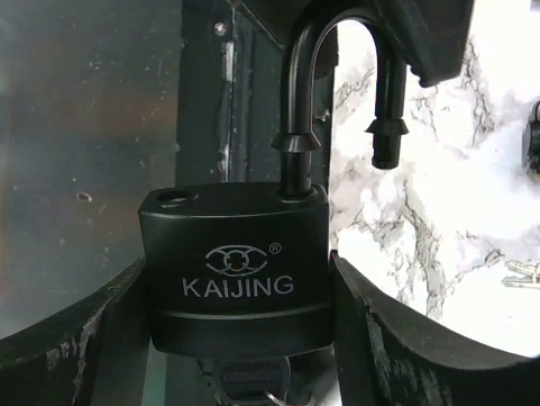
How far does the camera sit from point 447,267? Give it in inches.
12.5
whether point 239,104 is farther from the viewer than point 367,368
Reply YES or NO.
YES
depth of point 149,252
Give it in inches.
4.8
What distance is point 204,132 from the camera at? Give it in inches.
16.5
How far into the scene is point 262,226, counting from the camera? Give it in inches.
4.5
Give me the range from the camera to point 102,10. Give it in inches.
19.3
